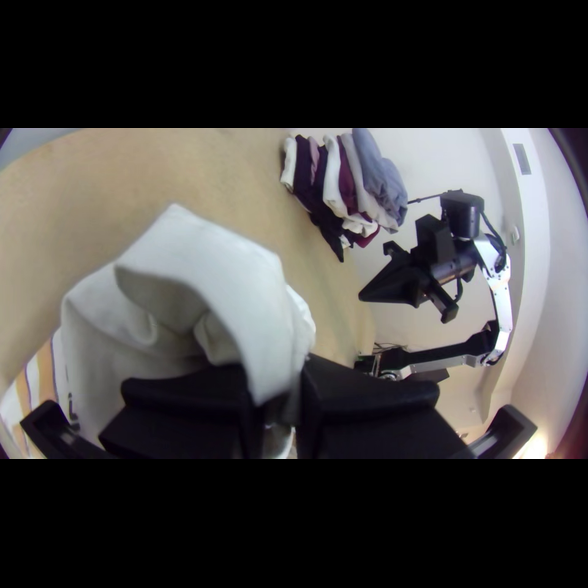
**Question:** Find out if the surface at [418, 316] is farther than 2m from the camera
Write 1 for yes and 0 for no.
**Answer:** 0

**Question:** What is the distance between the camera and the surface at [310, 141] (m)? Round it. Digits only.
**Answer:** 0.39

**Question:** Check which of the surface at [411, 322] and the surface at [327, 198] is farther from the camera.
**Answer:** surface at [411, 322]

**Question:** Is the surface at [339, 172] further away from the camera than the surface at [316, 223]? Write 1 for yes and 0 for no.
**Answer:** 0

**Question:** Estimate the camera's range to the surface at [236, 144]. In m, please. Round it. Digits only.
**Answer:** 0.30

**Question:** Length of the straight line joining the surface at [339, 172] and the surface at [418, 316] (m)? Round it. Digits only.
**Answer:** 1.63

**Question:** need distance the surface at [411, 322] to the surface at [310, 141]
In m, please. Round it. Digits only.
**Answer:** 1.72

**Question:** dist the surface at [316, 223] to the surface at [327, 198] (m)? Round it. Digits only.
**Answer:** 0.10

